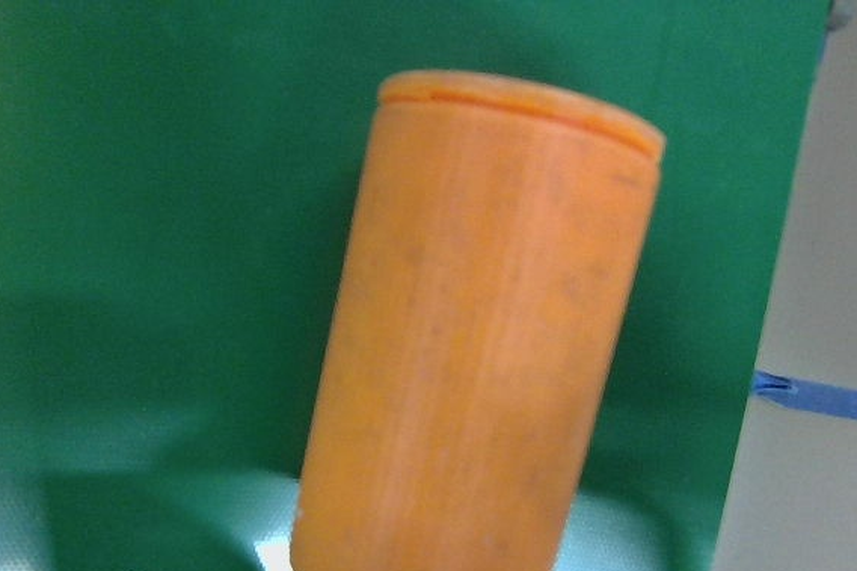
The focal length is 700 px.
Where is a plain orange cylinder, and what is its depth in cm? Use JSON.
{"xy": [479, 364], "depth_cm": 10.4}
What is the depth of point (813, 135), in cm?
21.5
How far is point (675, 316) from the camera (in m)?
0.142
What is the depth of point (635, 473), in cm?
14.7
